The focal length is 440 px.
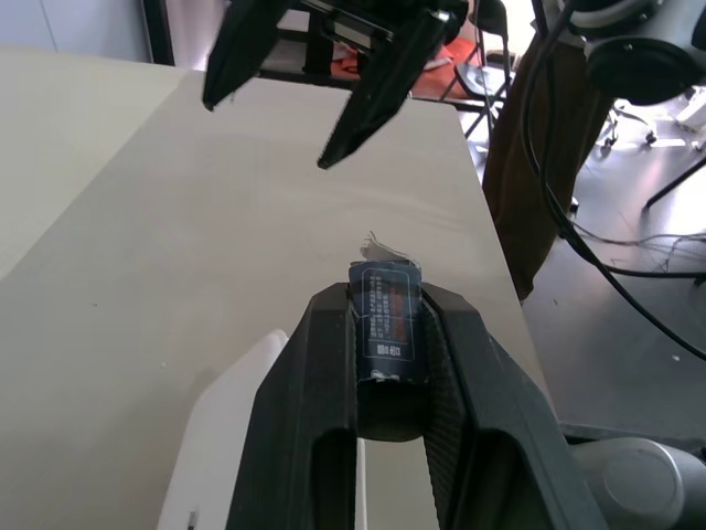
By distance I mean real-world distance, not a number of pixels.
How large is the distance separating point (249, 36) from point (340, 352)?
163 millimetres

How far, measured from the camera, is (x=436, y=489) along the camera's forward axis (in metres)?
0.070

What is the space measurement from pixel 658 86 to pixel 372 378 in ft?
0.923

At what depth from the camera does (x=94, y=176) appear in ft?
1.389

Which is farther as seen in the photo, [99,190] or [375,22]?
[99,190]

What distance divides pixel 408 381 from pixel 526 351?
0.275 metres

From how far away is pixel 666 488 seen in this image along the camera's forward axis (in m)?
0.338

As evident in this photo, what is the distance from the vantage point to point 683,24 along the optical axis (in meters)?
0.238

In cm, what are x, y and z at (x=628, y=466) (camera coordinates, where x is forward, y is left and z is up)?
(36.1, -23.5, -17.2)

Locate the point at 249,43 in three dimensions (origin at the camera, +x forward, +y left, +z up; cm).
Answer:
(18.3, 4.3, 9.4)

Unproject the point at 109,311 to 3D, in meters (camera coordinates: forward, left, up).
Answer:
(0.298, 0.168, -0.033)

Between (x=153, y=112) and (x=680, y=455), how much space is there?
25.76 inches

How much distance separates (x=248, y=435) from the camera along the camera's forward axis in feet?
0.203

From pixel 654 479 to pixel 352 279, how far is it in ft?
1.292

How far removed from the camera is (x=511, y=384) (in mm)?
63

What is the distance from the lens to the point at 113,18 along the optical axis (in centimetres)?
98.7

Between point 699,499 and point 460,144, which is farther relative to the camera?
point 460,144

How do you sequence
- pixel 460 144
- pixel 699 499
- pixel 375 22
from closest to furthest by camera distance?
pixel 375 22 → pixel 699 499 → pixel 460 144

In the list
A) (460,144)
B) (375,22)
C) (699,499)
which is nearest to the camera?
(375,22)

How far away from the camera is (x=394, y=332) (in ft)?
0.260

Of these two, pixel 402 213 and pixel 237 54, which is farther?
pixel 402 213

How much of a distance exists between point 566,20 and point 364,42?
0.155 meters

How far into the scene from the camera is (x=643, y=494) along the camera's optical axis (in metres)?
0.344
